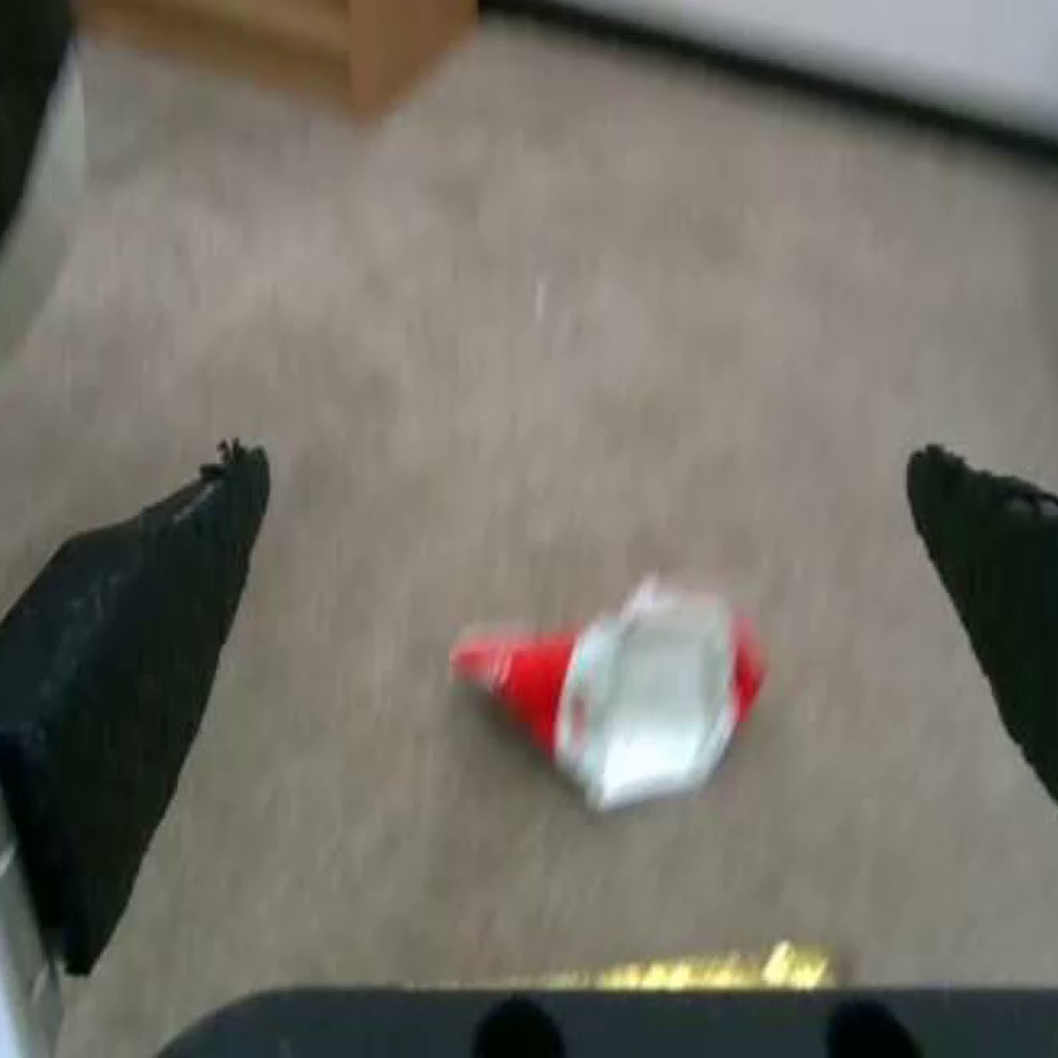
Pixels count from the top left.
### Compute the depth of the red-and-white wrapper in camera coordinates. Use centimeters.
38.4

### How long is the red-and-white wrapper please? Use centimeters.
12.7

